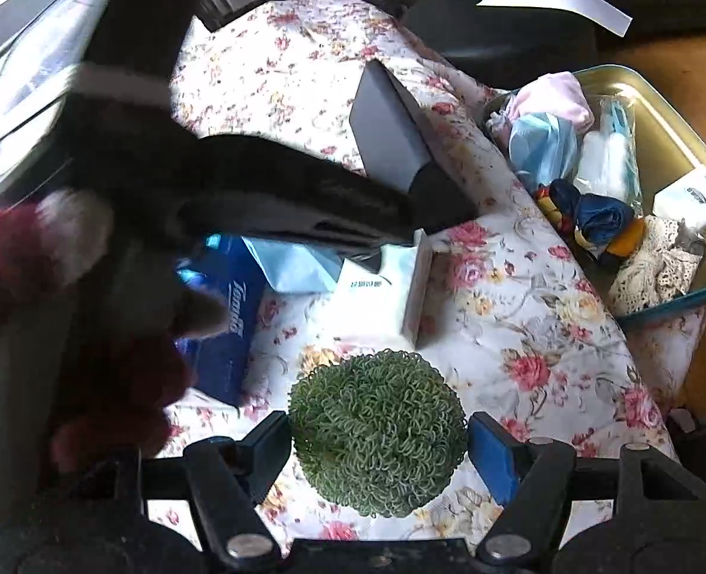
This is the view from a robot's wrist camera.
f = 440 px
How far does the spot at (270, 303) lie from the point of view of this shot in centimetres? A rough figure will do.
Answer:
The depth at the spot at (270, 303) is 32 centimetres.
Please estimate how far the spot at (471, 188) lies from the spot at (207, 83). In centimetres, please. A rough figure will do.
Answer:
Measured point to point, the spot at (471, 188) and the spot at (207, 83) are 47 centimetres apart.
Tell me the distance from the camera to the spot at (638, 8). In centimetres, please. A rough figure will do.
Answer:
The camera's distance to the spot at (638, 8) comes out to 72 centimetres.
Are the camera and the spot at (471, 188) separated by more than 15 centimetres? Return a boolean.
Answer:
true
